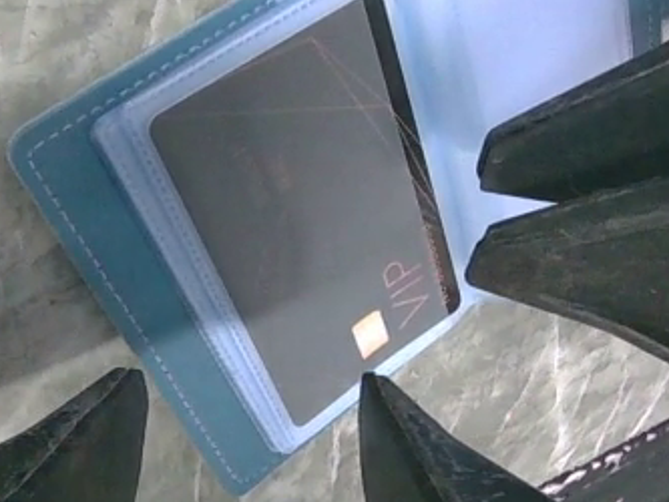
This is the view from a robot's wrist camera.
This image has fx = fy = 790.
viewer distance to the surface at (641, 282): 0.139 m.
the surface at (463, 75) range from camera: 0.182 m.
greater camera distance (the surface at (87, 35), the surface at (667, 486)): The surface at (667, 486).
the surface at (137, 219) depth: 0.148 m.
